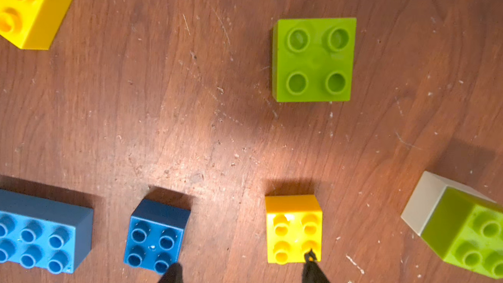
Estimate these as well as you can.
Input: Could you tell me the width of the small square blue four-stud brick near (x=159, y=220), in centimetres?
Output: ~3.0 centimetres
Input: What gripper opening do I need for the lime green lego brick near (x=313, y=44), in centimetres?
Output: ~3.3 centimetres
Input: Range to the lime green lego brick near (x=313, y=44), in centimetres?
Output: ~10.5 centimetres
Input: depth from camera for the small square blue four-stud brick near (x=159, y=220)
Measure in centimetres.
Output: ~15.0 centimetres
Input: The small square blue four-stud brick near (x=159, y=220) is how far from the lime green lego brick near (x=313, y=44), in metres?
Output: ~0.121 metres
